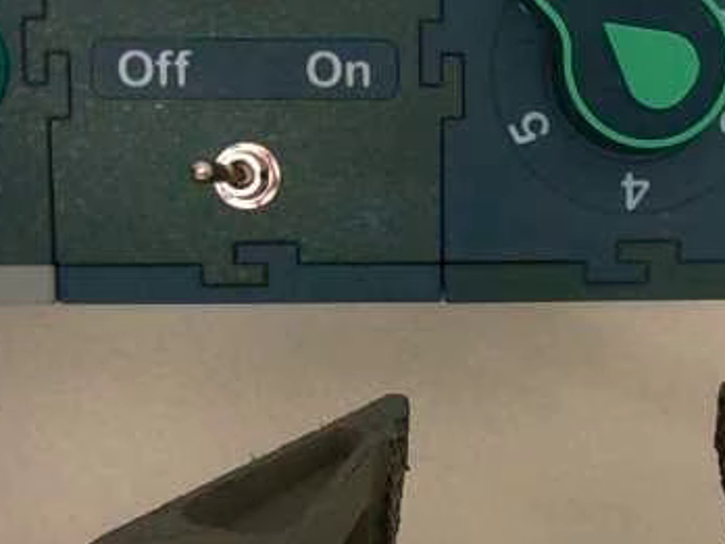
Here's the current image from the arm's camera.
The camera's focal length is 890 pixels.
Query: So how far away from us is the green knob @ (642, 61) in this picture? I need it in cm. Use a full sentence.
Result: The green knob @ (642, 61) lies at roughly 21 centimeters from the camera.
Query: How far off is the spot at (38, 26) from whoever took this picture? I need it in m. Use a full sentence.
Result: The range from the camera to the spot at (38, 26) is 0.23 meters.
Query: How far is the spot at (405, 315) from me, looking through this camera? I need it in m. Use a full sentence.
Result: The depth of the spot at (405, 315) is 0.32 meters.
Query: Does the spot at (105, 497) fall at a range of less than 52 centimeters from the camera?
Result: yes
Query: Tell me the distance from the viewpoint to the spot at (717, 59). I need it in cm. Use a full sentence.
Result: The estimated depth of the spot at (717, 59) from the camera is 21 centimeters.
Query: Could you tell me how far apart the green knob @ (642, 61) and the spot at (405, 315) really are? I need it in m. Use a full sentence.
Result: Going straight from the green knob @ (642, 61) to the spot at (405, 315) covers 0.14 meters.
